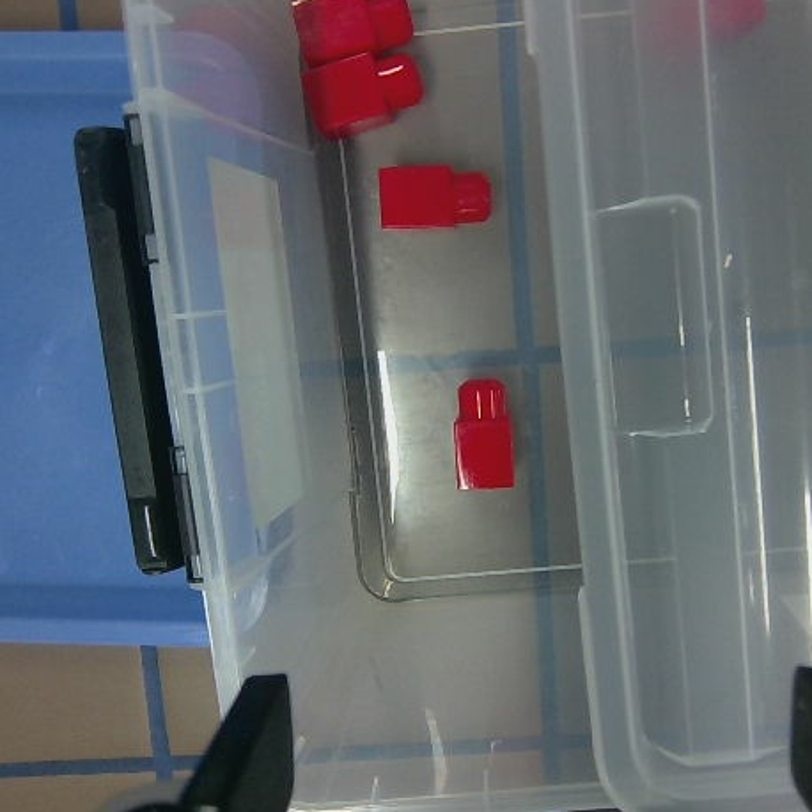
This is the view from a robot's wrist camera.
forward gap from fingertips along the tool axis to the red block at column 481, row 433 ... 27.6 centimeters
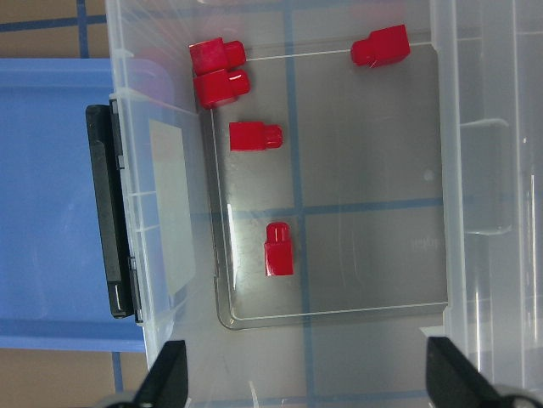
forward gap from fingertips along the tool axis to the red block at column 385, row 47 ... 28.8 centimeters
